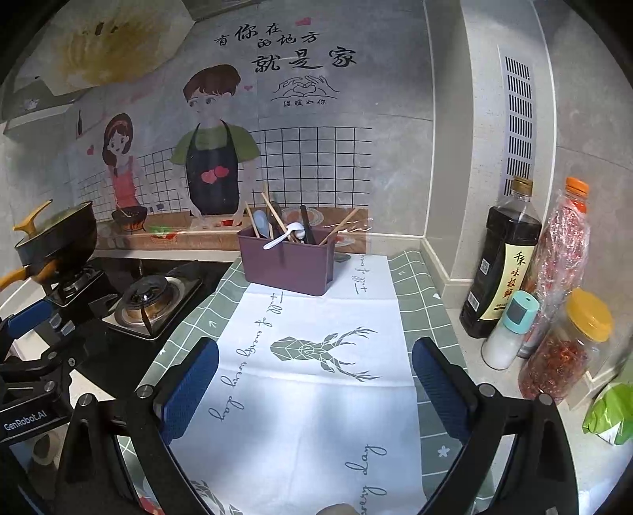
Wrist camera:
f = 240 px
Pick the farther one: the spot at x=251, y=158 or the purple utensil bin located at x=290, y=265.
spot at x=251, y=158
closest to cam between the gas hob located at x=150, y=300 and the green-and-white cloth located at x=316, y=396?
green-and-white cloth
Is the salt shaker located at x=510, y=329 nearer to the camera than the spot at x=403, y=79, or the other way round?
salt shaker located at x=510, y=329
